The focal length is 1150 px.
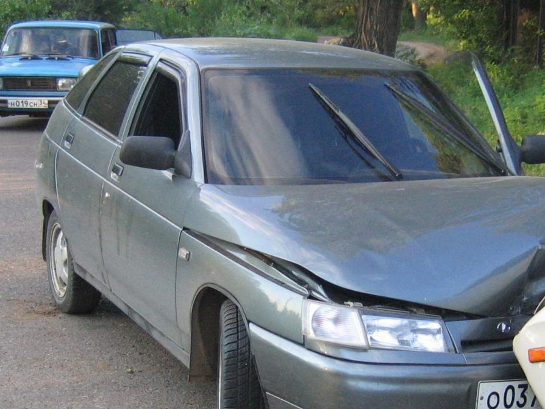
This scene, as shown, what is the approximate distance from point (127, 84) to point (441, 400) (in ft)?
10.2

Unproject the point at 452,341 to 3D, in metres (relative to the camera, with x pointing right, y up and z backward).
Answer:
(0.66, -0.50, -4.17)

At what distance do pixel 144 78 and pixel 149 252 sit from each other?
1.19 meters

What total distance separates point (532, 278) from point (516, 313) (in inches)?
7.1

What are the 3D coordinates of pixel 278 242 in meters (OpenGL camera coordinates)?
(0.02, -0.15, -4.46)

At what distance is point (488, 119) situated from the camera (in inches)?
571

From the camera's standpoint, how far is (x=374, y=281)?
13.7ft

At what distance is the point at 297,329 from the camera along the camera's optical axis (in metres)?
4.19

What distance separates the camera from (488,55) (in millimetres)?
22353

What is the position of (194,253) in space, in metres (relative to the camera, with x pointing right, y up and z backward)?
(-0.33, -0.21, -4.92)

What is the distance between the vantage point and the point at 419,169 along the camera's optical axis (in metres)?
5.52

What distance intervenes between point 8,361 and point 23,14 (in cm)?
2699

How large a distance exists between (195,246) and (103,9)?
120ft

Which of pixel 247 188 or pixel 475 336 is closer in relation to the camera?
pixel 475 336

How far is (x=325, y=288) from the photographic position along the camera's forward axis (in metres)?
4.25

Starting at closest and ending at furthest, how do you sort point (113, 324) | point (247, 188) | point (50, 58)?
point (247, 188) → point (113, 324) → point (50, 58)

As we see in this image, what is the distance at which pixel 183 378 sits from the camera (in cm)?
592

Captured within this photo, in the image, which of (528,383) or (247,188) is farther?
(247,188)

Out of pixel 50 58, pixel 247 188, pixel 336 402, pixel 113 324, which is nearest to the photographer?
pixel 336 402

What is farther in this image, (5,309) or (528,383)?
(5,309)

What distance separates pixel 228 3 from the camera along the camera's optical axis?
43258 mm

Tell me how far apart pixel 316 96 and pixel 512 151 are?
1092 millimetres

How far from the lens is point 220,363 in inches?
179
